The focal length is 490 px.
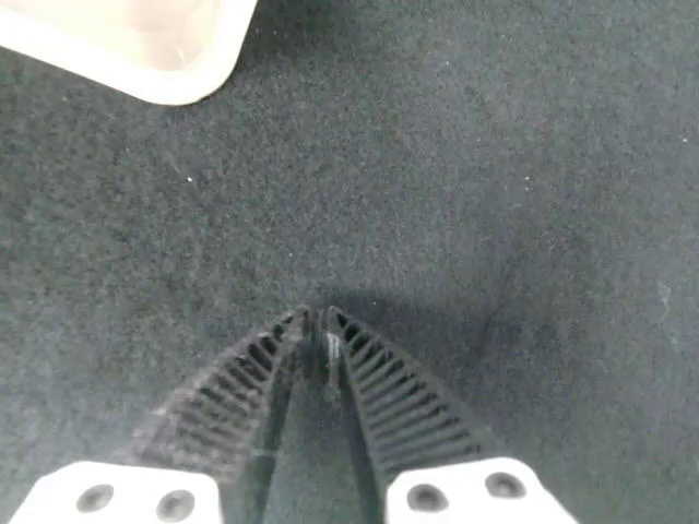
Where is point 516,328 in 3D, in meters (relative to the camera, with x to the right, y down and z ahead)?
(0.052, 0.022, 0.148)

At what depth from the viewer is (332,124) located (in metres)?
0.138

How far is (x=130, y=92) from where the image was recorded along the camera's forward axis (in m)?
0.128

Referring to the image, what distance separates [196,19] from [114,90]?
1.12 inches

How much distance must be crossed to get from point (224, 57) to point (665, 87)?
0.141m

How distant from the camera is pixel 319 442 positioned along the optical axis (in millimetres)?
135

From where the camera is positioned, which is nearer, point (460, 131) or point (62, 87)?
point (62, 87)

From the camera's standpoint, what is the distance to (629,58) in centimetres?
16.1

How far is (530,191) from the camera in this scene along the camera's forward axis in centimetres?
15.1

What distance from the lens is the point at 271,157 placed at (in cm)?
13.4

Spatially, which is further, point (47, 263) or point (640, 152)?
point (640, 152)

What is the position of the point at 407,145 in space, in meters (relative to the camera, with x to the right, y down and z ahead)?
(0.019, -0.032, 0.144)

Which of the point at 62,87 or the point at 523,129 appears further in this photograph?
the point at 523,129

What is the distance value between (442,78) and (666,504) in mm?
149

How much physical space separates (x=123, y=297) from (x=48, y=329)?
19mm

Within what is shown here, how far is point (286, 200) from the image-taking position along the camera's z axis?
0.447 ft

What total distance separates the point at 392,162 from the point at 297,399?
0.071 m

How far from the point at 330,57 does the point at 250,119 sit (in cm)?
2.9

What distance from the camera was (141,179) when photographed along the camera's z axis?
0.130 m

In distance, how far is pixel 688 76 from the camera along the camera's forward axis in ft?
0.544

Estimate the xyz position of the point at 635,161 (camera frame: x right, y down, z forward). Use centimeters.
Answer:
(9.1, -2.9, 15.6)
